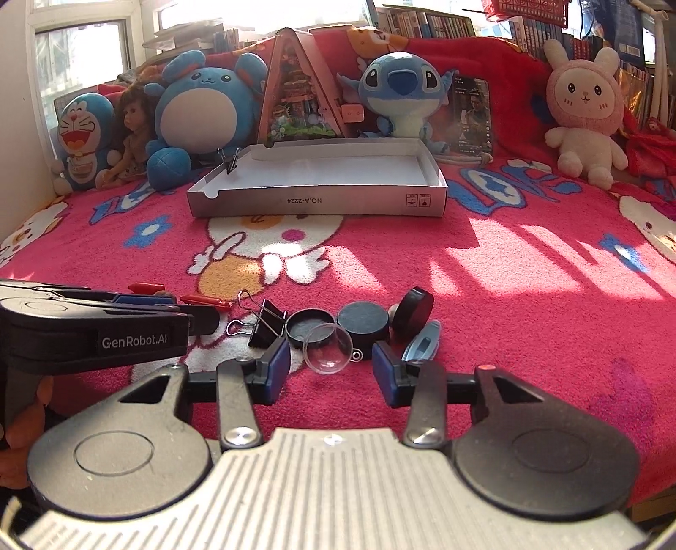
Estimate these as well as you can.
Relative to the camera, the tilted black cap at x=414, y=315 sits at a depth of 18.6 centimetres.
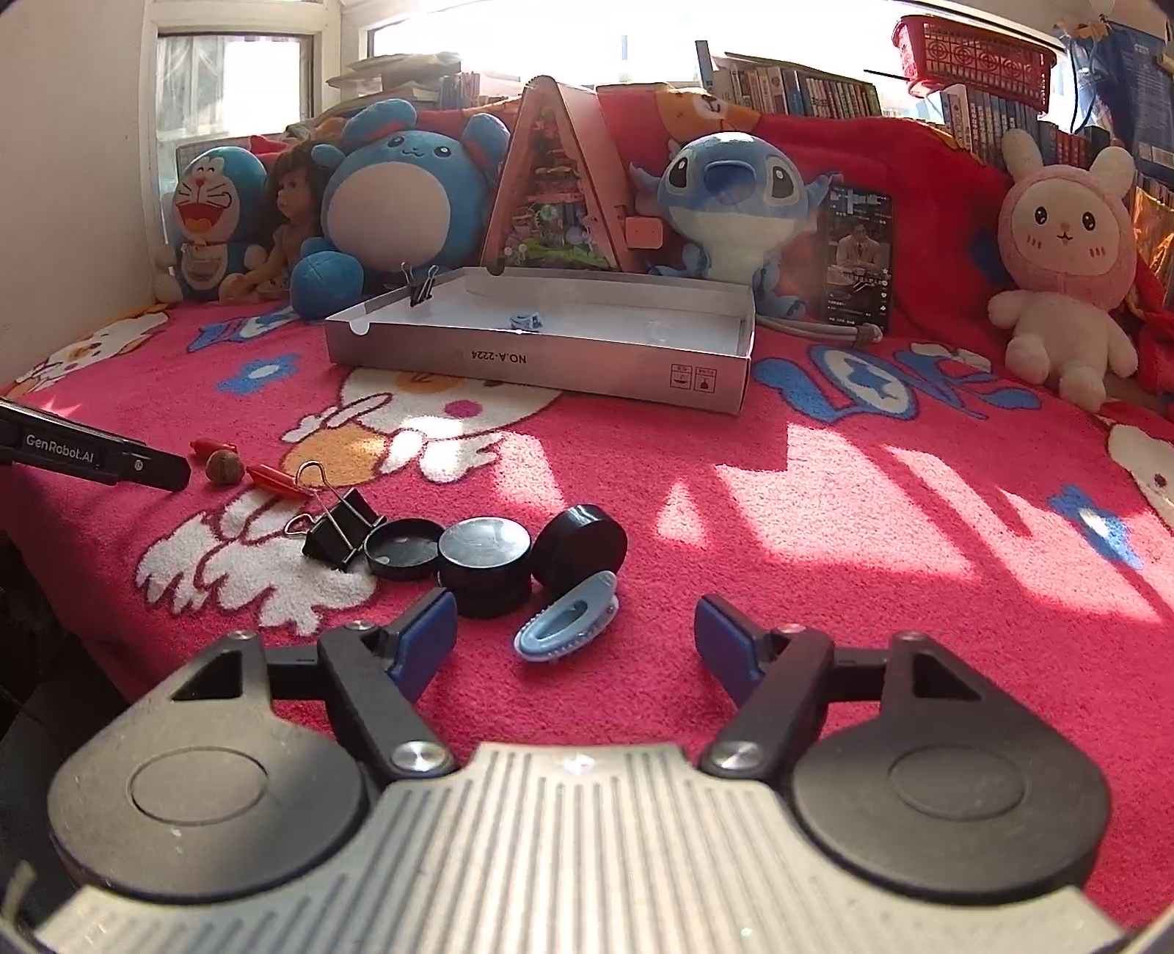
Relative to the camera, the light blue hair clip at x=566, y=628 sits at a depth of 16.2 centimetres.
